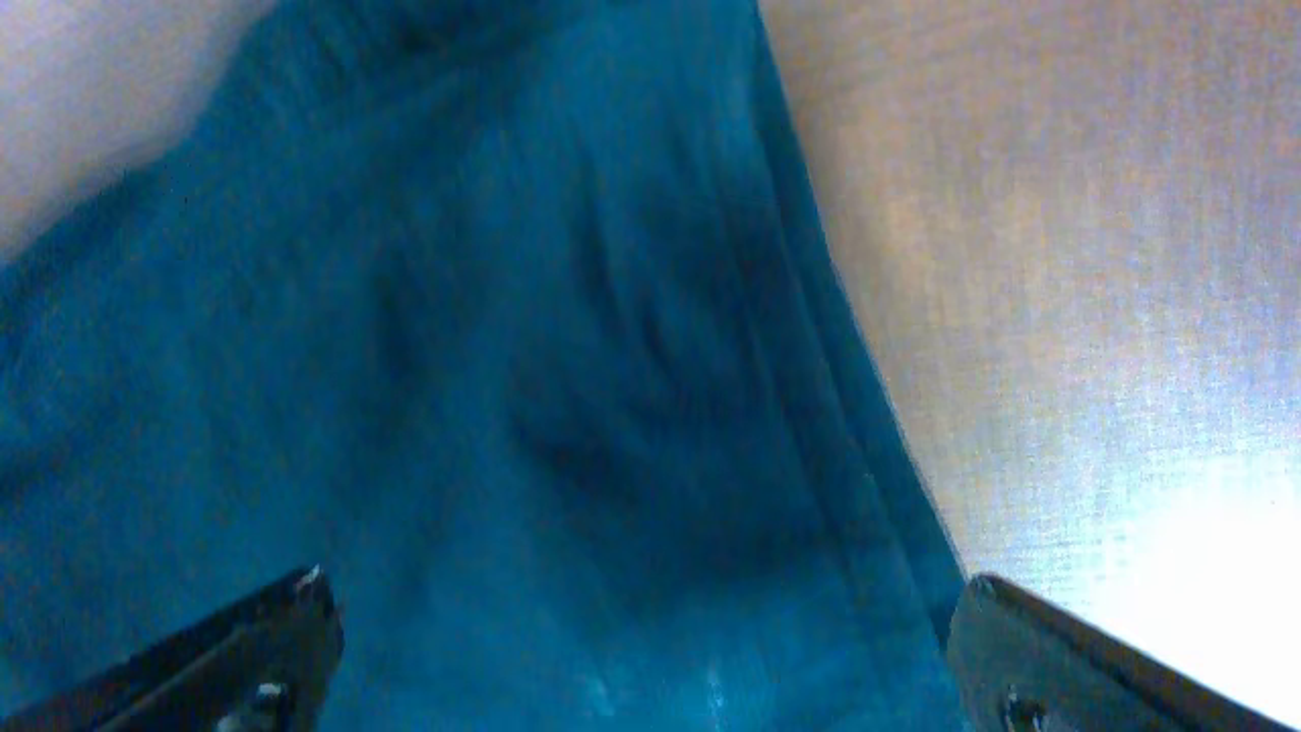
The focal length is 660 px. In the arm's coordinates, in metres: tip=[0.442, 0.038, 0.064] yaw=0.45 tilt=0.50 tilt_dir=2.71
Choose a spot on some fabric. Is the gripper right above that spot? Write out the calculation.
Fabric: pixel (431, 346)
Spot straight below the gripper: (744, 486)
Offset right in the picture ~ -0.093 m
Offset up in the picture ~ 0.034 m
Picture right, in the arm's axes = (cos(yaw), sin(yaw)) = (cos(0.45), sin(0.45)) = (0.900, 0.435)
Picture up, in the arm's axes = (-sin(yaw), cos(yaw)) = (-0.435, 0.900)
Move = offset right * picture right + offset up * picture up = -0.093 * (0.900, 0.435) + 0.034 * (-0.435, 0.900) = (-0.098, -0.010) m
Target = tip + move = (0.442, 0.038) + (-0.098, -0.010) = (0.344, 0.028) m
Length of the move = sqrt((-0.098)**2 + (-0.010)**2) = 0.099 m
Lined up (within 0.02 m)? 0.099 >= 0.02, so no
